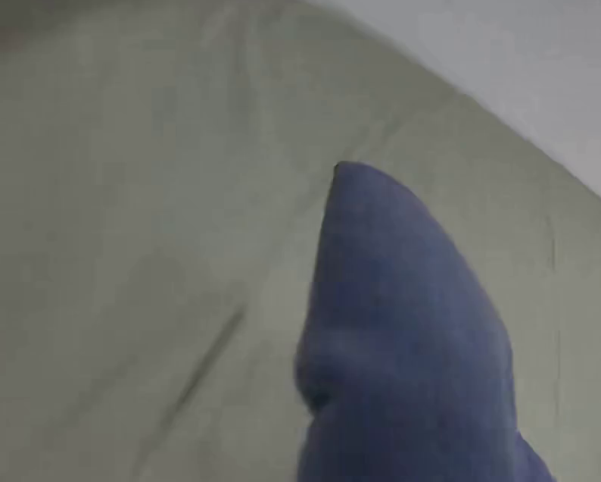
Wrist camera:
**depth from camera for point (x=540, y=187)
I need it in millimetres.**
719 millimetres

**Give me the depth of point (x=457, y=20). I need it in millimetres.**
889 millimetres

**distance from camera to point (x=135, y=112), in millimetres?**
371 millimetres

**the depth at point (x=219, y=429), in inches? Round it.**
8 inches

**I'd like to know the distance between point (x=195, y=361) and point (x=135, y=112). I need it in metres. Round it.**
0.24 metres

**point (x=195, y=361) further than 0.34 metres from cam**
nope

